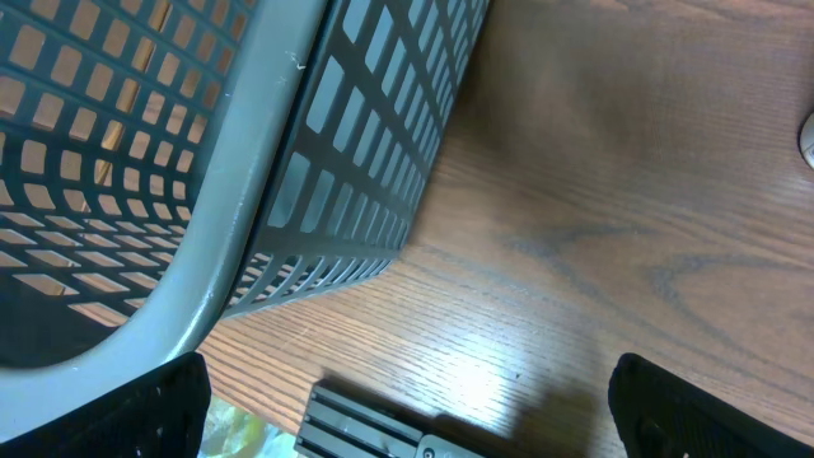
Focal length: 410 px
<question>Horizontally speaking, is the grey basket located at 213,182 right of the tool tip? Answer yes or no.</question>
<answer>No.</answer>
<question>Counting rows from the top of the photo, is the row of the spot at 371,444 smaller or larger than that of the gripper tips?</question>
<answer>Larger.</answer>
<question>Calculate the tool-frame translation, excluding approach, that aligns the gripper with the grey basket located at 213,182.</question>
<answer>Left by 1.9 inches; up by 1.5 inches.</answer>
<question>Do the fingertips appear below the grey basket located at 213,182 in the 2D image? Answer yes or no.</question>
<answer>Yes.</answer>
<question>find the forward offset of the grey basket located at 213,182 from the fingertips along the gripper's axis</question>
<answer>1.1 inches.</answer>
